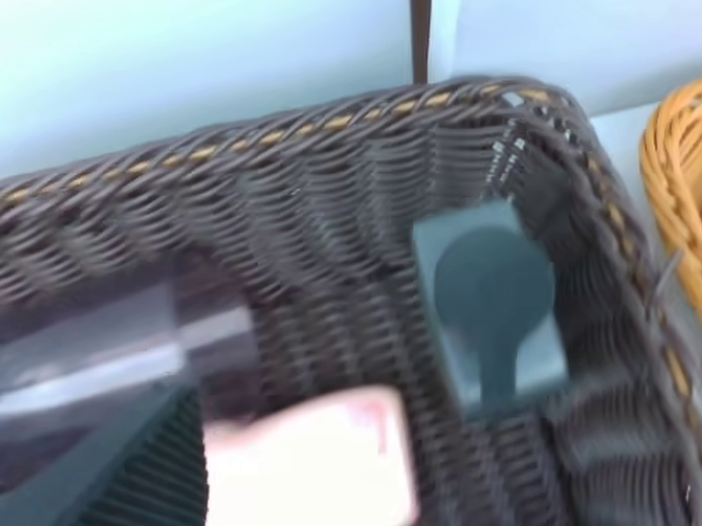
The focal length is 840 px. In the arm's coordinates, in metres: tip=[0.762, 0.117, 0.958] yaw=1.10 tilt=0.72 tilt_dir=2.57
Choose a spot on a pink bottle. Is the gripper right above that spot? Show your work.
Pink bottle: at (319, 458)
Going straight down, the gripper lands at: (403, 446)
Error right in the picture ≈ -0.028 m
Error up in the picture ≈ -0.004 m
Picture right, in the arm's axes = (cos(yaw), sin(yaw)) = (cos(1.10), sin(1.10)) = (0.454, 0.891)
Picture up, in the arm's axes = (-sin(yaw), cos(yaw)) = (-0.891, 0.454)
Move = error right * picture right + error up * picture up = -0.028 * (0.454, 0.891) + (-0.004) * (-0.891, 0.454) = (-0.009, -0.027) m
Goal = tip + move = (0.762, 0.117) + (-0.009, -0.027) = (0.753, 0.090) m
Length of the move = sqrt((-0.009)^2 + (-0.027)^2) = 0.028 m
Lined up (within 0.02 m)? 0.028 >= 0.02, so no
